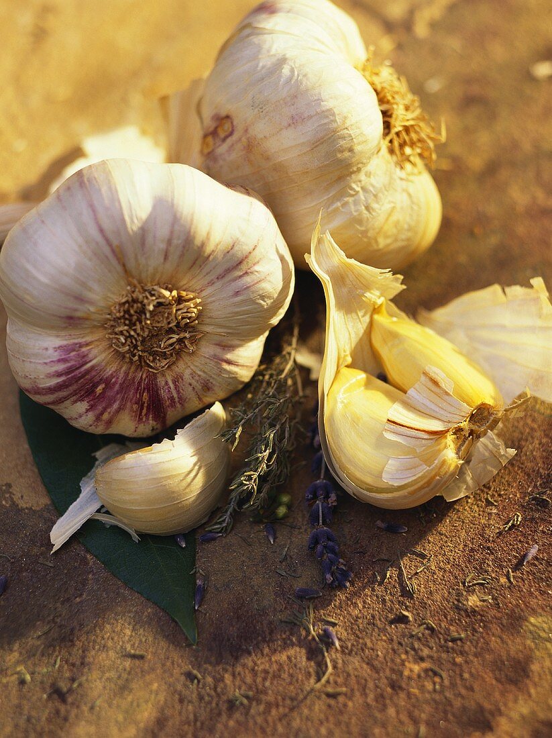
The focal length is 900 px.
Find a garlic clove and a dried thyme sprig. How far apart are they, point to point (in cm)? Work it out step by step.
Garlic clove: at (380, 447), depth ~ 15.6 cm
Dried thyme sprig: at (266, 435), depth ~ 16.3 cm
Gap in the image plane ~ 2.0 cm
Depth gap = 16.3 - 15.6 = 0.7 cm
Total distance = sqrt(gap in the image plane**2 + depth gap**2) = sqrt(2.0**2 + 0.7**2) = 2.1 cm
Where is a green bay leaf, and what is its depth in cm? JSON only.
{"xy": [110, 543], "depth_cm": 16.1}
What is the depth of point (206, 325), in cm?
16.4
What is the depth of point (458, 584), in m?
0.154
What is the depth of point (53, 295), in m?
0.151
